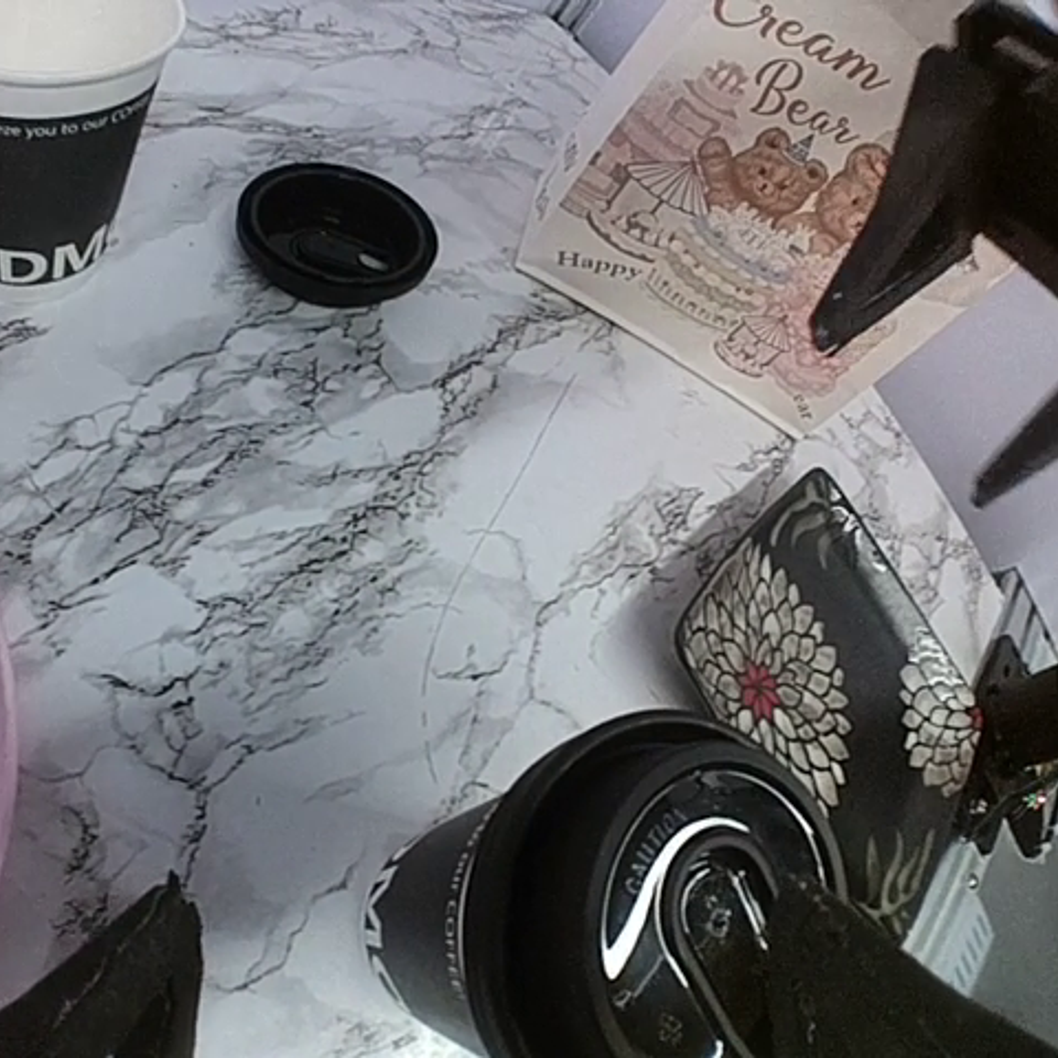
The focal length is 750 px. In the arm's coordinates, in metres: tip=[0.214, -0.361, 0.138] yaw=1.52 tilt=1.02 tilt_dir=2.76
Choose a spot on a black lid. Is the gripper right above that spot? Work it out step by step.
Black lid: at (333, 232)
Going straight down, the gripper lands at: (275, 920)
Error right in the picture: about -0.010 m, ignoring height (the point only appears right of the landing spot because of the viewpoint)
Error up in the picture: about 0.285 m
Picture right, in the arm's axes = (cos(yaw), sin(yaw)) = (cos(1.52), sin(1.52)) = (0.051, 0.999)
Picture up, in the arm's axes = (-sin(yaw), cos(yaw)) = (-0.999, 0.051)
Move = error right * picture right + error up * picture up = -0.010 * (0.051, 0.999) + 0.285 * (-0.999, 0.051) = (-0.285, 0.005) m
Target = tip + move = (0.214, -0.361) + (-0.285, 0.005) = (-0.071, -0.356) m
Length of the move = sqrt((-0.285)^2 + 0.005^2) = 0.285 m
Lined up (within 0.02 m)? 0.285 >= 0.02, so no
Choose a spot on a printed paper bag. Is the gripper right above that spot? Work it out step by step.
Printed paper bag: at (699, 210)
Going straight down, the gripper lands at: (275, 920)
Error right in the picture: about 0.145 m
Error up in the picture: about 0.304 m
Picture right, in the arm's axes = (cos(yaw), sin(yaw)) = (cos(1.52), sin(1.52)) = (0.051, 0.999)
Picture up, in the arm's axes = (-sin(yaw), cos(yaw)) = (-0.999, 0.051)
Move = error right * picture right + error up * picture up = 0.145 * (0.051, 0.999) + 0.304 * (-0.999, 0.051) = (-0.296, 0.160) m
Target = tip + move = (0.214, -0.361) + (-0.296, 0.160) = (-0.082, -0.201) m
Length of the move = sqrt((-0.296)^2 + 0.160^2) = 0.336 m
Lined up (within 0.02 m)? 0.336 >= 0.02, so no
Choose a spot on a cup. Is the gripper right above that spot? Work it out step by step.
Cup: at (45, 87)
Going straight down, the gripper lands at: (275, 920)
Error right in the picture: about -0.121 m
Error up in the picture: about 0.188 m
Picture right, in the arm's axes = (cos(yaw), sin(yaw)) = (cos(1.52), sin(1.52)) = (0.051, 0.999)
Picture up, in the arm's axes = (-sin(yaw), cos(yaw)) = (-0.999, 0.051)
Move = error right * picture right + error up * picture up = -0.121 * (0.051, 0.999) + 0.188 * (-0.999, 0.051) = (-0.194, -0.111) m
Target = tip + move = (0.214, -0.361) + (-0.194, -0.111) = (0.020, -0.472) m
Length of the move = sqrt((-0.194)^2 + (-0.111)^2) = 0.224 m
Lined up (within 0.02 m)? 0.224 >= 0.02, so no
